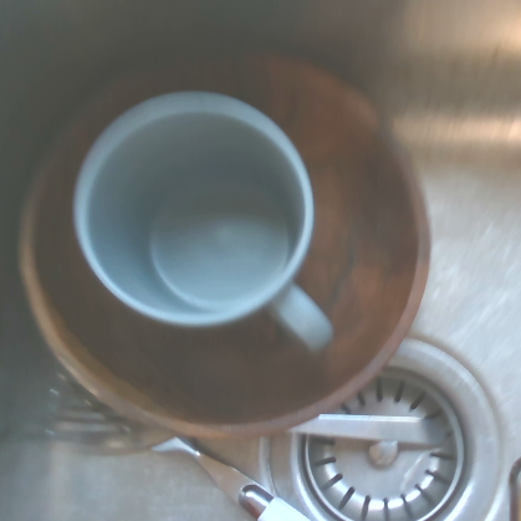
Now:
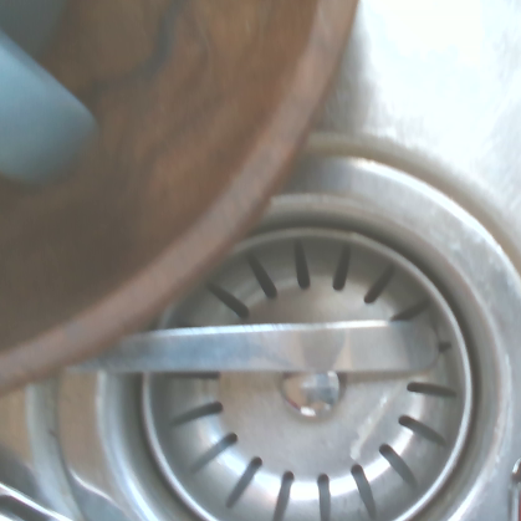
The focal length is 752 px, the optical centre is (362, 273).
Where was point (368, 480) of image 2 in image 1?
[408, 501]
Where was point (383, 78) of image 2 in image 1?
[426, 306]
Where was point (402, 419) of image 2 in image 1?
[426, 471]
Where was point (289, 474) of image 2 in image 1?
[368, 496]
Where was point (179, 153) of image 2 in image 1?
[342, 338]
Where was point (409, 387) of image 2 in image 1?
[431, 454]
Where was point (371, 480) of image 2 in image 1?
[409, 501]
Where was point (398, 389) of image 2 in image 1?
[425, 455]
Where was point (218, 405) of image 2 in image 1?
[333, 459]
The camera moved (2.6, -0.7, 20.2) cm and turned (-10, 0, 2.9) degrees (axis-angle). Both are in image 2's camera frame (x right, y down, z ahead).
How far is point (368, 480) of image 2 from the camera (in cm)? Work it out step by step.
In image 1: (408, 501)
Lens distortion: small
With the camera's turn undone = (408, 501) rotated by (10, 0, -2.9) degrees = (414, 361)
Disparity in y = 361 − 480 = -119 px
Pixels from centre = 361 − 273 = 88 px
Depth = (focal length × move down − pixels from centre × move ahead) ÷ disparity = (752 × (-0.7) − 88 × 20.2) ÷ (-119) = (-526.4 − 1777.6) ÷ (-119) = -2304 ÷ (-119) = 19.4 cm
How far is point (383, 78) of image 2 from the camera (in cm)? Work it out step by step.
In image 1: (426, 306)
Lens distortion: small
With the camera's turn undone = (426, 306) rotated by (10, 0, -2.9) degrees = (425, 171)
Disparity in y = 171 − 78 = 93 px
Pixels from centre = 171 − 273 = -102 px
Depth = (focal length × move down − pixels from centre × move ahead) ÷ disparity = (752 × (-0.7) − (-102) × 20.2) ÷ 93 = (-526.4 − (-2060.4)) ÷ 93 = 1534 ÷ 93 = 16.5 cm
